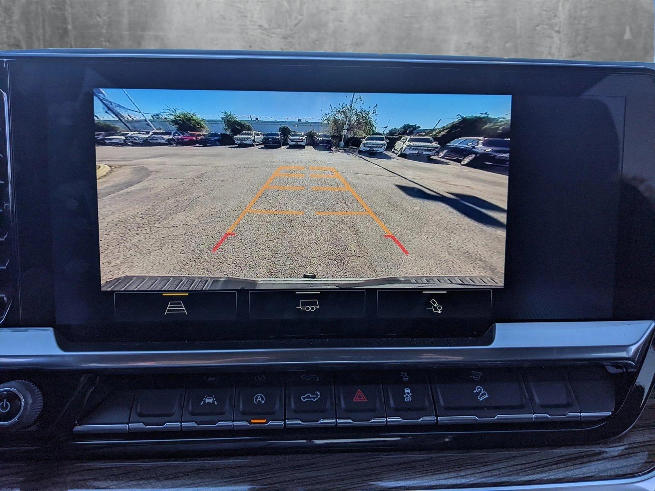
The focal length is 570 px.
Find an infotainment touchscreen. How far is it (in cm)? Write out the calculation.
Location: (300, 186)
Endpoints: (97, 186), (506, 189)
Apparent size = sqrt((506 - 97)**2 + (189 - 186)**2) = 409 px
True size ~ 22.5 cm
Depth = focal length * true size / apparent size = 570 * 22.5 / 409 = 31.4 cm
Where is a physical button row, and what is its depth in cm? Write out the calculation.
Location: (362, 402)
Endpoints: (78, 425), (613, 390)
Apparent size = sqrt((613 - 78)**2 + (425 - 390)**2) = 536 px
True size ~ 29.0 cm
Depth = focal length * true size / apparent size = 570 * 29.0 / 536 = 30.8 cm
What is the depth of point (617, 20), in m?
0.405
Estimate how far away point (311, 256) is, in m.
0.306
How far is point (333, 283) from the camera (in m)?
0.309
